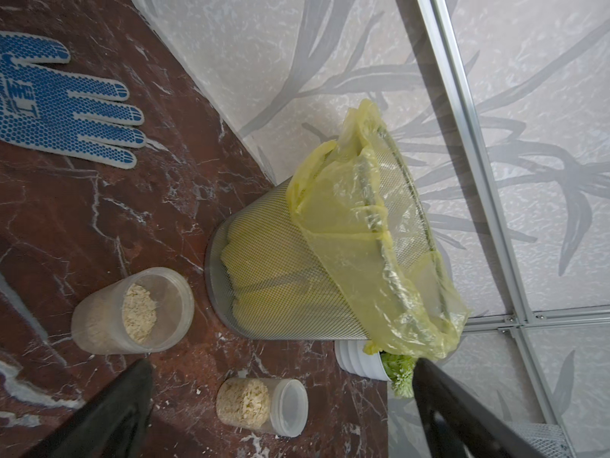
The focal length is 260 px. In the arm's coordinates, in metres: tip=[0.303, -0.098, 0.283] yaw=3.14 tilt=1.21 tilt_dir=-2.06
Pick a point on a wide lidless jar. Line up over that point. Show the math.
Wide lidless jar: at (132, 311)
Where the gripper would land: (63, 378)
Error right in the picture ≈ 0.022 m
Error up in the picture ≈ 0.053 m
Picture right, in the arm's axes = (cos(yaw), sin(yaw)) = (cos(3.14), sin(3.14)) = (-1.000, 0.002)
Picture up, in the arm's axes = (-sin(yaw), cos(yaw)) = (-0.002, -1.000)
Move = error right · picture right + error up · picture up = 0.022 · (-1.000, 0.002) + 0.053 · (-0.002, -1.000) = (-0.022, -0.053) m
Target = tip + move = (0.303, -0.098) + (-0.022, -0.053) = (0.281, -0.151) m
Length of the move = √((-0.022)² + (-0.053)²) = 0.057 m
Lined up before moving (within 0.02 m)? 0.057 ≥ 0.02, so no
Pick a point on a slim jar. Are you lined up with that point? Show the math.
Slim jar: at (263, 400)
Where the gripper would land: (63, 378)
Error right in the picture ≈ 0.188 m
Error up in the picture ≈ -0.023 m
Picture right, in the arm's axes = (cos(yaw), sin(yaw)) = (cos(3.14), sin(3.14)) = (-1.000, 0.002)
Picture up, in the arm's axes = (-sin(yaw), cos(yaw)) = (-0.002, -1.000)
Move = error right · picture right + error up · picture up = 0.188 · (-1.000, 0.002) + (-0.023) · (-0.002, -1.000) = (-0.188, 0.023) m
Target = tip + move = (0.303, -0.098) + (-0.188, 0.023) = (0.115, -0.075) m
Length of the move = √((-0.188)² + 0.023²) = 0.189 m
Lined up (within 0.02 m)? 0.189 ≥ 0.02, so no
